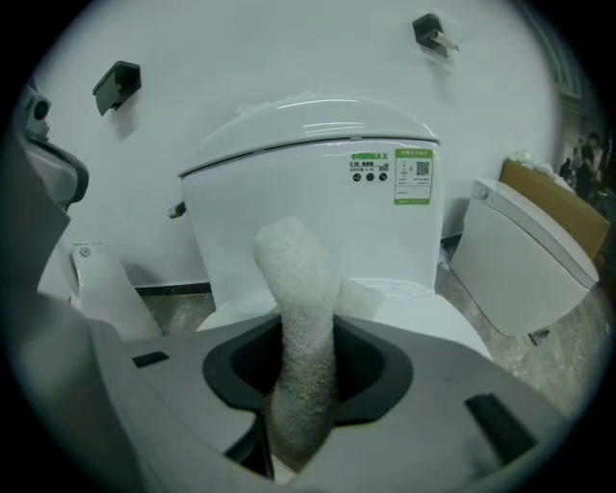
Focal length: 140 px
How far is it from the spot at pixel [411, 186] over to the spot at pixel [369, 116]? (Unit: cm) About 10.1 centimetres
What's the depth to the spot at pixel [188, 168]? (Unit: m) About 0.147 metres
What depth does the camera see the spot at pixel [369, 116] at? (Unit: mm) About 128 millimetres
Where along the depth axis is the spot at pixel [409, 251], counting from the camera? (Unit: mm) About 198 millimetres
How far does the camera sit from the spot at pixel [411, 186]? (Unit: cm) About 15.7 centimetres
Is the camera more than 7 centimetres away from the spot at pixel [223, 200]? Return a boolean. True
